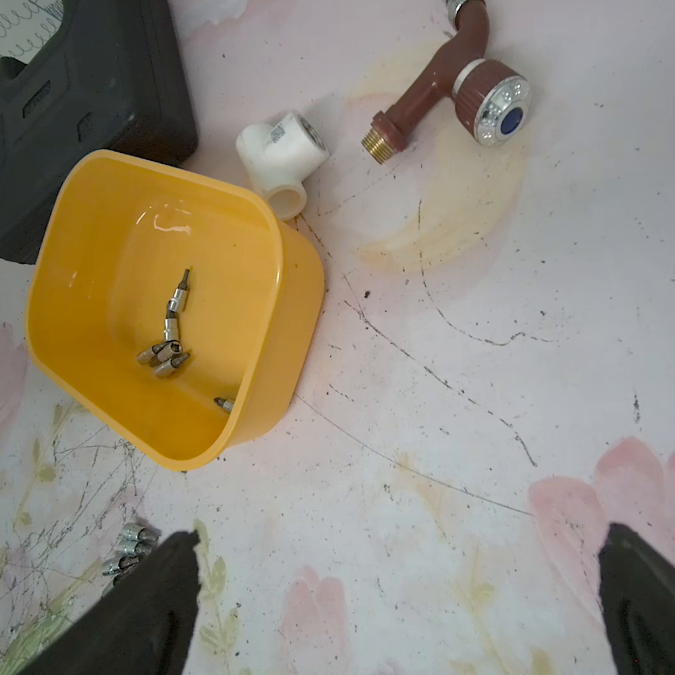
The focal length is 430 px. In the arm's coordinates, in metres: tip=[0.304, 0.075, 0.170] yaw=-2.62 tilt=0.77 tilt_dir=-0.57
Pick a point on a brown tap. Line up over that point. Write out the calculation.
Brown tap: at (483, 85)
Going straight down, the gripper lands at: (513, 461)
Error right in the image ≈ 0.000 m
Error up in the image ≈ 0.187 m
Image right, in the arm's axes = (cos(yaw), sin(yaw)) = (cos(-2.62), sin(-2.62)) = (-0.867, -0.498)
Image up, in the arm's axes = (-sin(yaw), cos(yaw)) = (0.498, -0.867)
Move = error right × image right + error up × image up = 0.000 × (-0.867, -0.498) + 0.187 × (0.498, -0.867) = (0.093, -0.162) m
New position = tip + move = (0.304, 0.075) + (0.093, -0.162) = (0.397, -0.087) m
Length of the move = √(0.093² + (-0.162)²) = 0.187 m
Already lined up (within 0.02 m)? 0.187 ≥ 0.02, so no
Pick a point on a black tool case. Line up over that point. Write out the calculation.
Black tool case: at (100, 90)
Going straight down, the gripper lands at: (513, 461)
Error right in the image ≈ -0.296 m
Error up in the image ≈ 0.253 m
Image right, in the arm's axes = (cos(yaw), sin(yaw)) = (cos(-2.62), sin(-2.62)) = (-0.867, -0.498)
Image up, in the arm's axes = (-sin(yaw), cos(yaw)) = (0.498, -0.867)
Move = error right × image right + error up × image up = -0.296 × (-0.867, -0.498) + 0.253 × (0.498, -0.867) = (0.383, -0.072) m
New position = tip + move = (0.304, 0.075) + (0.383, -0.072) = (0.687, 0.003) m
Length of the move = √(0.383² + (-0.072)²) = 0.390 m
Already lined up (within 0.02 m)? 0.390 ≥ 0.02, so no
